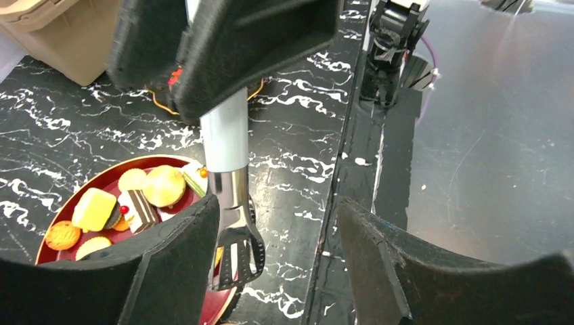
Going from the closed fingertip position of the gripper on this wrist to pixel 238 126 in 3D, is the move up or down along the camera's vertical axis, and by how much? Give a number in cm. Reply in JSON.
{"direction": "up", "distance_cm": 3.5}

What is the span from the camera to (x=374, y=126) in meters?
0.531

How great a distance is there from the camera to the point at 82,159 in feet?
1.687

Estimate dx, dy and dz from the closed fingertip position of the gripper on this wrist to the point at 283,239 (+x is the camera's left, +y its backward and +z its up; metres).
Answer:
(-0.006, -0.296, -0.095)

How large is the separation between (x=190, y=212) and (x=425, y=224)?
426mm

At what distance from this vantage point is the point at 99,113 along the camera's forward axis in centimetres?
55.7

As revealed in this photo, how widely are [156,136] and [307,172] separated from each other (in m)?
0.282

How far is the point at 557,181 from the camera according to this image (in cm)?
47.5

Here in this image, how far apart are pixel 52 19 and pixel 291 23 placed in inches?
20.16

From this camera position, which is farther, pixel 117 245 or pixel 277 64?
pixel 277 64

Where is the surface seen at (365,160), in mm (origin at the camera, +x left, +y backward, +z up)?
(-144, -501, 9)

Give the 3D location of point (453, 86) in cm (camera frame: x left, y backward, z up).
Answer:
(-33.4, -56.5, 15.4)

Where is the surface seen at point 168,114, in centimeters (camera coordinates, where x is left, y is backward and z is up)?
(21.5, -55.2, 9.7)

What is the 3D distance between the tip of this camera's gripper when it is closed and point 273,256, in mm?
308

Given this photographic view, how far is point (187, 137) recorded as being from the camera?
0.529 meters

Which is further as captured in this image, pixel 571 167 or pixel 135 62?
pixel 571 167

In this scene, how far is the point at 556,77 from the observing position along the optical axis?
0.569 meters

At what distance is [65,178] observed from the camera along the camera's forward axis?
499 mm

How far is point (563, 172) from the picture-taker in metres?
0.482

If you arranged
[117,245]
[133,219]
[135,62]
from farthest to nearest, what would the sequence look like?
[133,219], [135,62], [117,245]

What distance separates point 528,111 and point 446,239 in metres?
0.314

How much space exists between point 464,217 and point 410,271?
1.529ft

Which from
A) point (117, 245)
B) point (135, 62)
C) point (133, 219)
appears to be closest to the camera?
point (117, 245)

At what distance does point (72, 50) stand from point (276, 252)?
50.1cm

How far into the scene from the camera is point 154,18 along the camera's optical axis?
0.113 m

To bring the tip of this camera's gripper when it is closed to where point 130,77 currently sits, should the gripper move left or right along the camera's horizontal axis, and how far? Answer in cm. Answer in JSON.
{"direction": "left", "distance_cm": 5.8}
